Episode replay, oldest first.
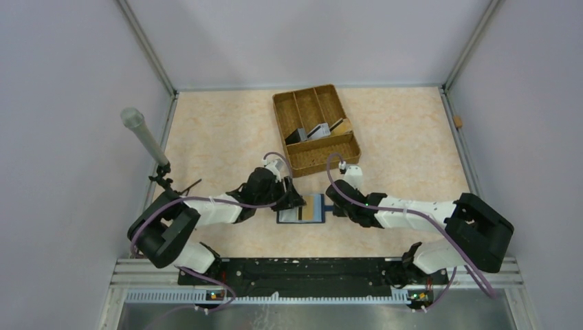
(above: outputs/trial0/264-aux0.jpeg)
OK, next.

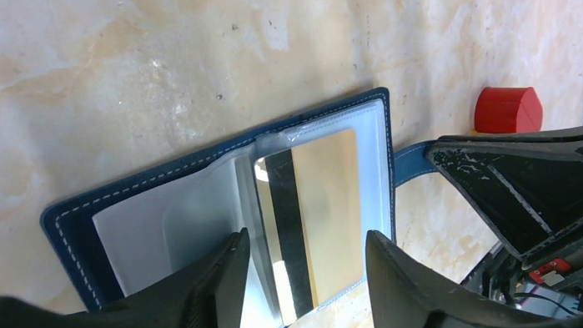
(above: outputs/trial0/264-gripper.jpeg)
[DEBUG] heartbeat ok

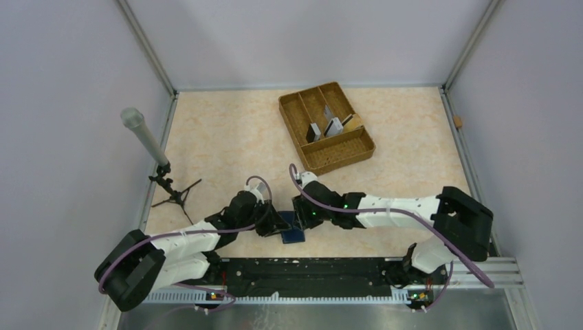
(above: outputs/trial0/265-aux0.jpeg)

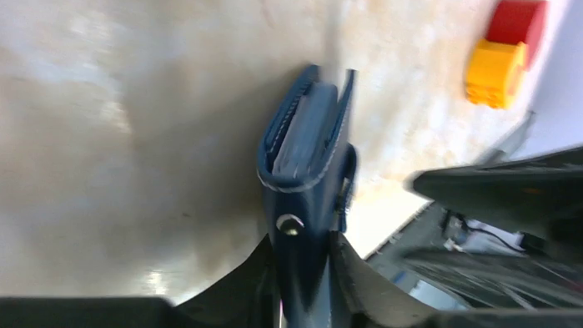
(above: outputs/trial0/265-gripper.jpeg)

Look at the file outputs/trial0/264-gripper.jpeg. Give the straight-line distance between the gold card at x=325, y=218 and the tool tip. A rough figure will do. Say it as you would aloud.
two centimetres
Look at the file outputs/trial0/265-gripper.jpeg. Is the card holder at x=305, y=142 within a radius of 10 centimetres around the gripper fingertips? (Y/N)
Y
